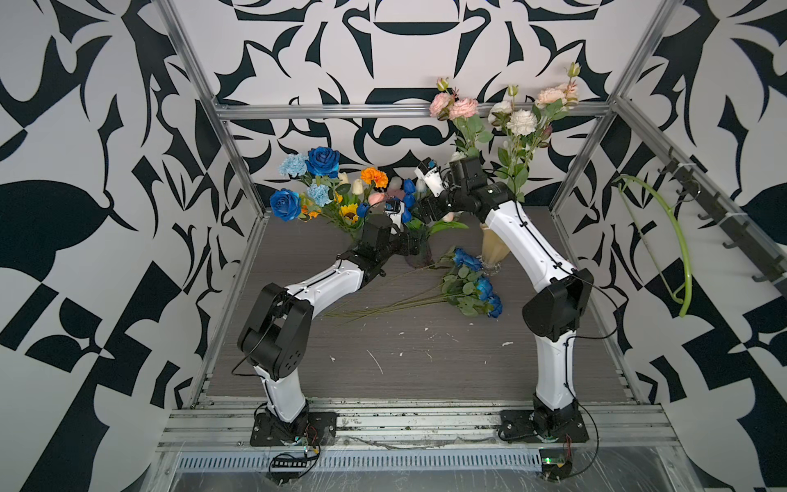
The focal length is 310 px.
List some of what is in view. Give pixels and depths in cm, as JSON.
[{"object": "blue rose low", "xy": [483, 305], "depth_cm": 93.2}, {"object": "blue rose", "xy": [460, 257], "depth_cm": 102.5}, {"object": "black hook rail", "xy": [724, 211], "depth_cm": 61.1}, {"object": "green curved hose", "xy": [686, 309], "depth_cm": 68.6}, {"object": "mixed sunflower bouquet", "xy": [313, 183], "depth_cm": 66.8}]
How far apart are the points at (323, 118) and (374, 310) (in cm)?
62.5
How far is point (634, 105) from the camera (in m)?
0.878
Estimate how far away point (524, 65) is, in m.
0.868
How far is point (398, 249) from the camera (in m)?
0.801
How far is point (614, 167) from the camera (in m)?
0.956
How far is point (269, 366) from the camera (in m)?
0.476
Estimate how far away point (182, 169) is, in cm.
82.6
